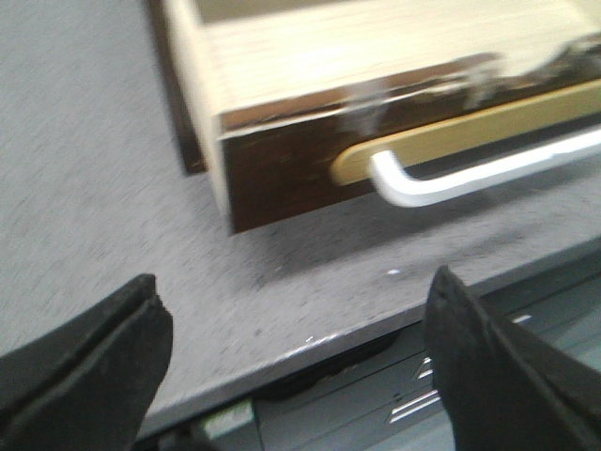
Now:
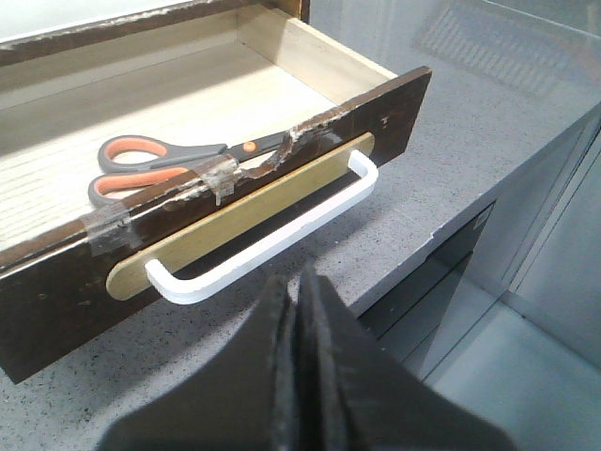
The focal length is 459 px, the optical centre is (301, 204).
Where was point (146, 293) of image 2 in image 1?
[357, 185]
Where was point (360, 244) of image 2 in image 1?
[561, 199]
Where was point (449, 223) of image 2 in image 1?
out of view
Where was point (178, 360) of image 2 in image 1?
[348, 259]
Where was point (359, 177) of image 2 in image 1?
out of view
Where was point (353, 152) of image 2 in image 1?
out of view
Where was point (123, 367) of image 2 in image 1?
[296, 251]
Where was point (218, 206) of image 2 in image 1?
[464, 111]
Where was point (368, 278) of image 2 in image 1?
[565, 238]
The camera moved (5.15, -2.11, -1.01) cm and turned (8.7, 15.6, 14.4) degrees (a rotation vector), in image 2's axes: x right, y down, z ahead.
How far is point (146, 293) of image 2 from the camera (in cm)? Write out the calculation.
Match in image 1: (357, 185)
Lens distortion: small
Corrected for the turn = (357, 185) rotated by (-8.7, -15.6, -14.4) degrees = (235, 257)
Disparity in x = 235 - 146 = 89 px
Pixels from centre = 235 - 301 = -66 px
Depth = (focal length · move right - pixels from centre · move ahead) / disparity = (459 · 5.15 - (-66) · (-1.01)) / 89 = (2363.85 - 66.66) / 89 = 2297.19 / 89 = 25.8 cm
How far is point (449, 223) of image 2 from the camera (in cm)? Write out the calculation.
Match in image 1: out of view, so can't triangulate
Estimated depth ≈ 48.0 cm
